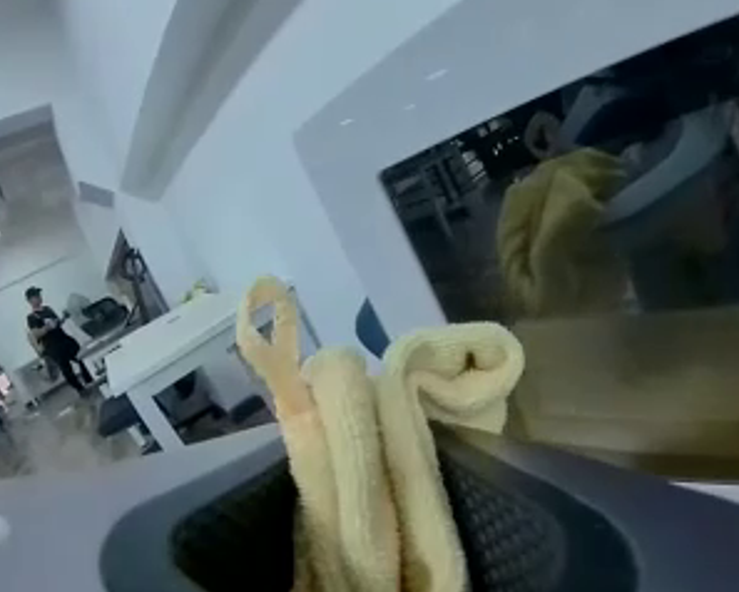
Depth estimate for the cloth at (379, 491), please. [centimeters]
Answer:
About 7.7 centimeters.
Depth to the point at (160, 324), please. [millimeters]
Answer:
About 1230 millimeters.
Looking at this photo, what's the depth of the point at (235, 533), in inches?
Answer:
About 2.7 inches.
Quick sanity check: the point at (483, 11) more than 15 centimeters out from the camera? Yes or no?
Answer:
No.
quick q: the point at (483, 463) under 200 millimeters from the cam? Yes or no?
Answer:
Yes.
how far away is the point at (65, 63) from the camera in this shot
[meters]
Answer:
About 1.560 meters.
